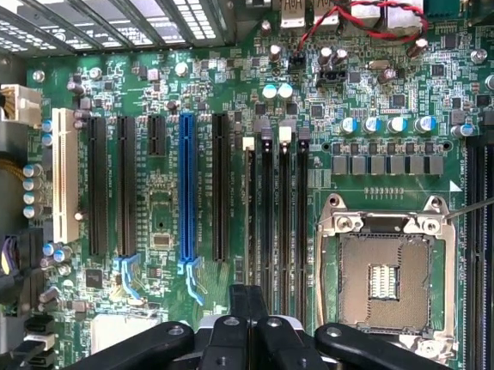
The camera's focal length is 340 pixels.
- To land on the empty processor socket seen at (387, 281), should the motherboard seen at (159, 215) move up or down on screen?
- down
- With the wrist camera held in place, toward which side should the motherboard seen at (159, 215) be moved to centre it horizontally in the image?
- right
- Someone wants to drag the motherboard seen at (159, 215) to the empty processor socket seen at (387, 281). Do they drag it right or left in the picture?
- right
- Does the empty processor socket seen at (387, 281) measure more than 88 millimeters in width?
- no
